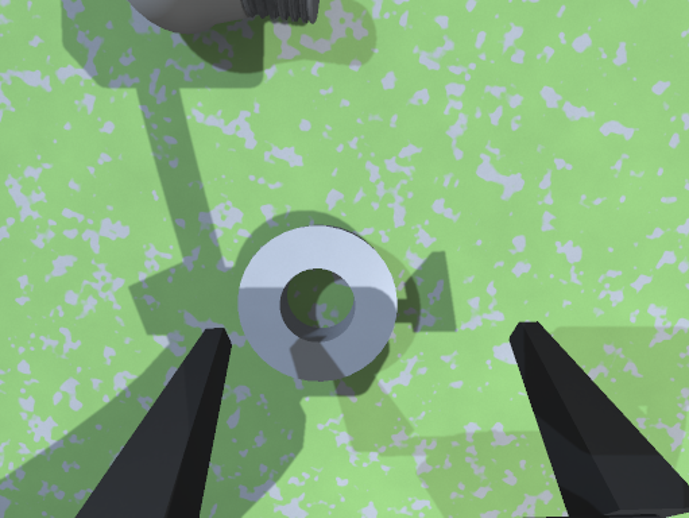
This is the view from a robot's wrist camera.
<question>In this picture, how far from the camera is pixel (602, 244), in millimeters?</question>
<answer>About 161 mm.</answer>
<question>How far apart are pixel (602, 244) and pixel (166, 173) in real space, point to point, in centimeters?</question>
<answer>About 20.4 cm.</answer>
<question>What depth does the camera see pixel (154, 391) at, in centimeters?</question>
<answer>About 17.1 cm.</answer>
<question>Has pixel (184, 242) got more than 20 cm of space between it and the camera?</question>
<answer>No.</answer>
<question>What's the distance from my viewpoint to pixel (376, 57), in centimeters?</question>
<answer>About 15.1 cm.</answer>
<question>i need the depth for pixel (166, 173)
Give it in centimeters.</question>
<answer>About 15.8 cm.</answer>
